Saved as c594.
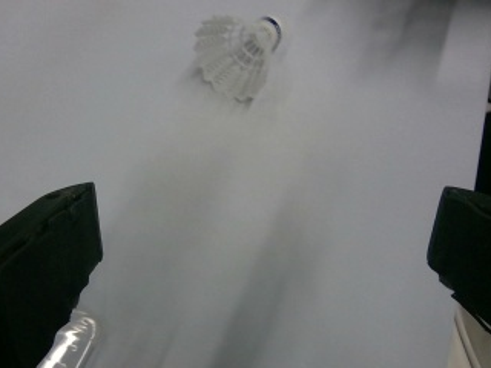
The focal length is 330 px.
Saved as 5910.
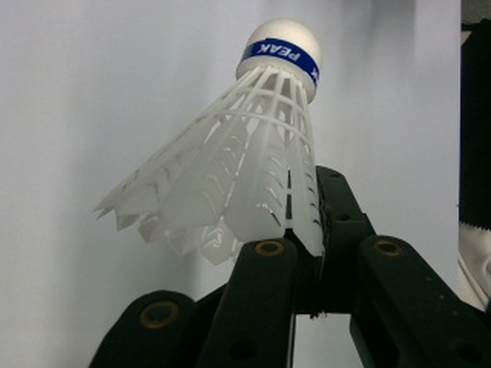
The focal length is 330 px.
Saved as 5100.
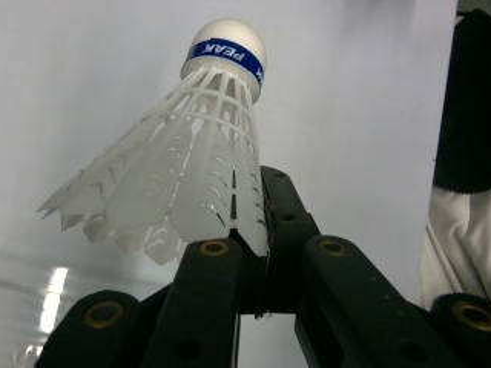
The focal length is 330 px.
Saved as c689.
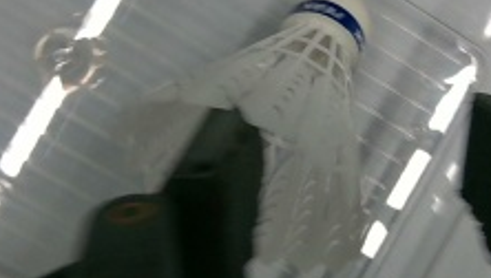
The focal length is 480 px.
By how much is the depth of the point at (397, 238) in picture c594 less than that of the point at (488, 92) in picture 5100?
101 mm

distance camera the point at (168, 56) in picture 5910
274 mm

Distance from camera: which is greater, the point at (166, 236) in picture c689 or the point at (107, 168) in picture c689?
The point at (107, 168) in picture c689

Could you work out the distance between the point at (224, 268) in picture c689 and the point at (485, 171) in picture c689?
53 mm

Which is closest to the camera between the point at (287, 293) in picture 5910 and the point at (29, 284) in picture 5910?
The point at (287, 293) in picture 5910

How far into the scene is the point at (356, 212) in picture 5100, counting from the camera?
300 mm

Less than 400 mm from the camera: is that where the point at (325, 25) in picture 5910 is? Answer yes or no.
Yes

